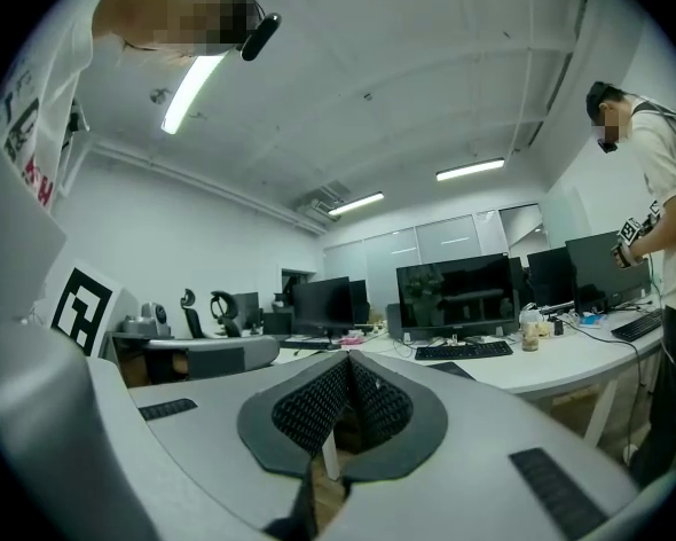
Operator: Please determine how far apart point 402,188 and point 283,222 are. In m, please.
Robot: 2.83
Operator: What's the as-the-crow-flies distance from point 205,153 to point 386,194, in m?
Robot: 3.66
Operator: how far away is point 414,200 from the camera in this shot
In m, please.
Robot: 3.35
Operator: For this image, determine the depth of point 283,222. In m, please.
Robot: 3.89
Operator: How far is point 386,194 from me, looking through this camera, in m?
Robot: 3.69
Operator: Need to know how much deeper point 409,229 is than point 205,153. In m, please.
Robot: 1.28
Operator: Which is farther from the spot the photo was taken from, point 211,319 or point 402,188?
Robot: point 402,188
